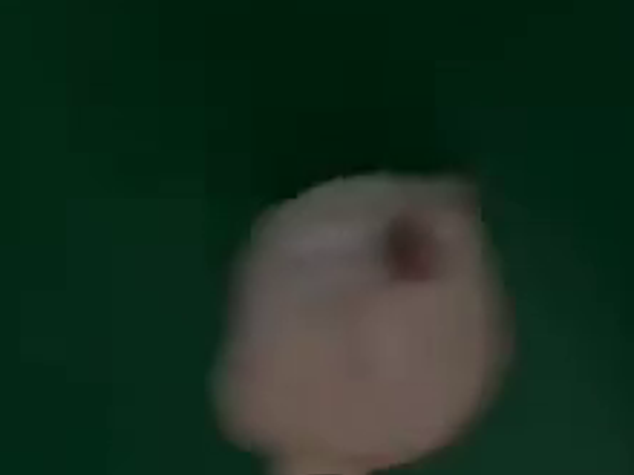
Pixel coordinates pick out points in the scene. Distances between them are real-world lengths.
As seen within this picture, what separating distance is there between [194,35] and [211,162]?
0.019 metres

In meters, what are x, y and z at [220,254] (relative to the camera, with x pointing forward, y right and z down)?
(0.154, -0.015, 0.003)

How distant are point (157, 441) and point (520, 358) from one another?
0.066 metres

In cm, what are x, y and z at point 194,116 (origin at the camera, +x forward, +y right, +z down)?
(14.5, -1.7, -1.7)

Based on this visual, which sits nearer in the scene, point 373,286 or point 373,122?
point 373,286

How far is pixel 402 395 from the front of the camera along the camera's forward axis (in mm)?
110

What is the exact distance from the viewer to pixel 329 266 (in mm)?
111

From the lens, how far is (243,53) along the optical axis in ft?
0.462

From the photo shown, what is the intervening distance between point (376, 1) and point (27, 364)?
84 mm

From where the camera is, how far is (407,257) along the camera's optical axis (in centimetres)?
11.0

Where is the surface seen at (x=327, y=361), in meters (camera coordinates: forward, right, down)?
(0.110, 0.001, 0.015)

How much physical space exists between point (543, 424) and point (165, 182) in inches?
3.00

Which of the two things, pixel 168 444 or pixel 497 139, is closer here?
pixel 497 139

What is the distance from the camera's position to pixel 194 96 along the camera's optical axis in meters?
0.144

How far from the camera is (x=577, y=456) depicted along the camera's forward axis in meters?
0.164

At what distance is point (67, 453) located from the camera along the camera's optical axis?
0.172 meters

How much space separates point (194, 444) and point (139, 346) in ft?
0.071

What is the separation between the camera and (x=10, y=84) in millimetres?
146

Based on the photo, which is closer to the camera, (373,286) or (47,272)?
(373,286)

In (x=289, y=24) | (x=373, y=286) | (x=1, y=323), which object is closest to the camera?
(x=373, y=286)

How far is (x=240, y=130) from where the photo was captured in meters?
0.146

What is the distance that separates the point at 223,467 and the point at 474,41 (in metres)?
0.087

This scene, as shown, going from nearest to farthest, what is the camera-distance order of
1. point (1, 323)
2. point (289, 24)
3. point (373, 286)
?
point (373, 286) < point (289, 24) < point (1, 323)
